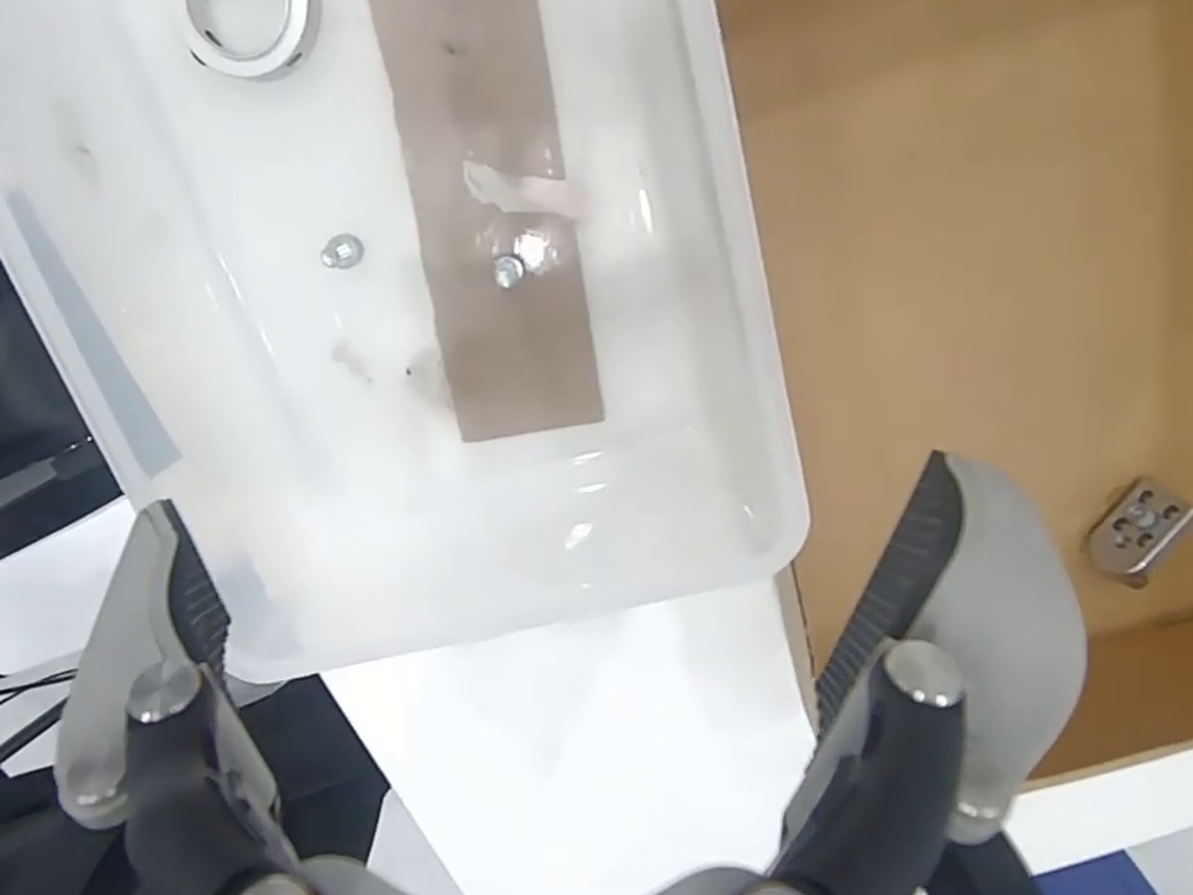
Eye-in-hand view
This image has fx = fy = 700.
Input: Mirror the photo across its vertical centre line. From the metal bracket, which way is the brown strip now, left or right?
Output: right
Input: Which would take more wrapping paper to cover completely, the metal bracket or the brown strip?
Output: the brown strip
Input: Which one would leave more free room on a small plate if set down on it, the brown strip or the metal bracket?
Output: the metal bracket
Input: Suppose a pointer is wrongly resting on the brown strip instead of the metal bracket. To fix it, should it slide left or right in the picture?
Output: right
